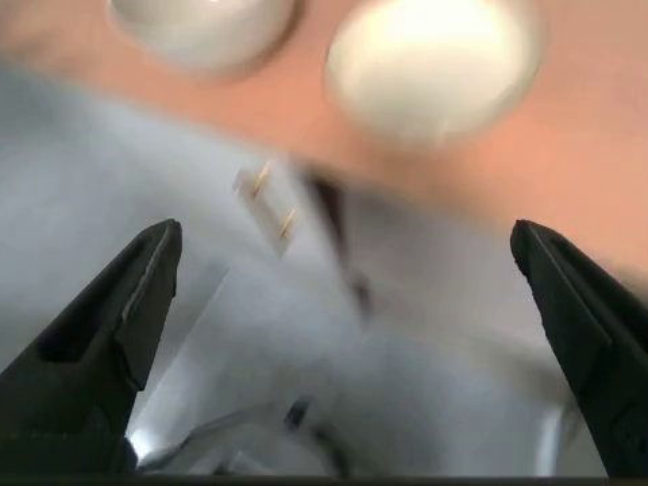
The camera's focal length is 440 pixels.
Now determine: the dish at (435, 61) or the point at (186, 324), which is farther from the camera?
the point at (186, 324)
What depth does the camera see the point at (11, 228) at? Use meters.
about 0.620 m
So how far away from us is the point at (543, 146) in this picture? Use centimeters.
about 29.4 cm
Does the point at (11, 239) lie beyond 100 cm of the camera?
nope
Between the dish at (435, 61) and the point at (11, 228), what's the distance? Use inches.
about 24.2 in
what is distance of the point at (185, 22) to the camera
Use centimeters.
about 37.5 cm
